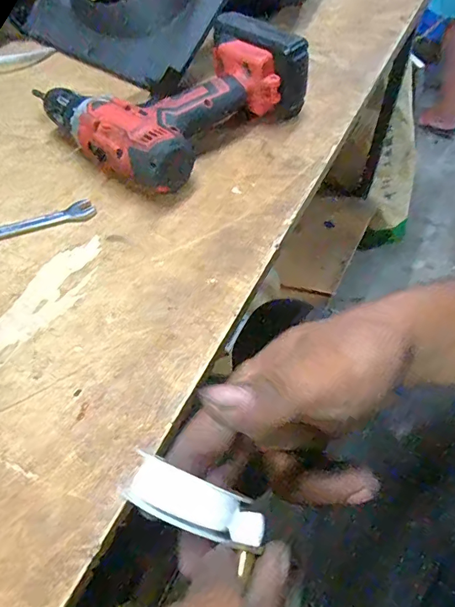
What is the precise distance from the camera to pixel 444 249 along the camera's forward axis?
1418 millimetres

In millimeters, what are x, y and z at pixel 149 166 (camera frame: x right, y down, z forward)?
(-63, -112, 352)

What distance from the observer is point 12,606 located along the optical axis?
0.203m

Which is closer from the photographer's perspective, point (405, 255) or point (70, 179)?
point (70, 179)

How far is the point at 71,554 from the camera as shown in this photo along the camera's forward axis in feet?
0.707

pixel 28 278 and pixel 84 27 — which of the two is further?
pixel 84 27

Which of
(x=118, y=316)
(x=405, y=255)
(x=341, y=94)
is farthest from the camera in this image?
(x=405, y=255)

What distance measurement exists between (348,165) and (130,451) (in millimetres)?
1141

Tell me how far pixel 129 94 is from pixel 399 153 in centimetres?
104.8

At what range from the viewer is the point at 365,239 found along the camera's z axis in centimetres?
133.0

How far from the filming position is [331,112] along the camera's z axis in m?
0.450

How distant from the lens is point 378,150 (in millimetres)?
1208

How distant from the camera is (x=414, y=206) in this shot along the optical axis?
142.9 centimetres

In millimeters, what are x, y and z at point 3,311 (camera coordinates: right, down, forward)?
(-161, 6, 311)

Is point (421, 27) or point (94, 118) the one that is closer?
point (94, 118)

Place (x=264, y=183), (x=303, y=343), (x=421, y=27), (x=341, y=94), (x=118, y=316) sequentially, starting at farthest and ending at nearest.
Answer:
(x=421, y=27) → (x=341, y=94) → (x=264, y=183) → (x=118, y=316) → (x=303, y=343)

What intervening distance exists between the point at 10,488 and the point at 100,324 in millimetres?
111

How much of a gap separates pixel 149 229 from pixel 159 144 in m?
0.068

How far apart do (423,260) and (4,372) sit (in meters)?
1.366

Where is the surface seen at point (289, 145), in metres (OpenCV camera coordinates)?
(0.059, -0.153, 0.417)

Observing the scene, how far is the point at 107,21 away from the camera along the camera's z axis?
521 millimetres

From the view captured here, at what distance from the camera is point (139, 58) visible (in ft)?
1.619

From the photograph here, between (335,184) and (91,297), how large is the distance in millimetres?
1101
